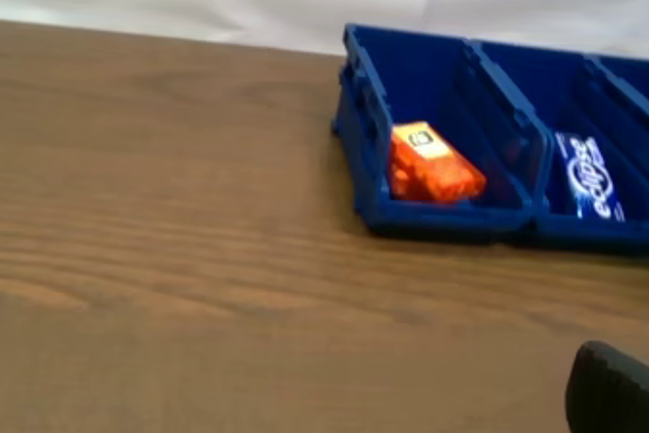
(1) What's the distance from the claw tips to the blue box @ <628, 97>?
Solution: Approximately 16.9 inches.
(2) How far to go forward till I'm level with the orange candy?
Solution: Approximately 10.8 inches.
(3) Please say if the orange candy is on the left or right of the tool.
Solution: Right.
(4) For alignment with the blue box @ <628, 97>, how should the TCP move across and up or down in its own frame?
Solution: Right: 9.4 inches and down: 3.4 inches.
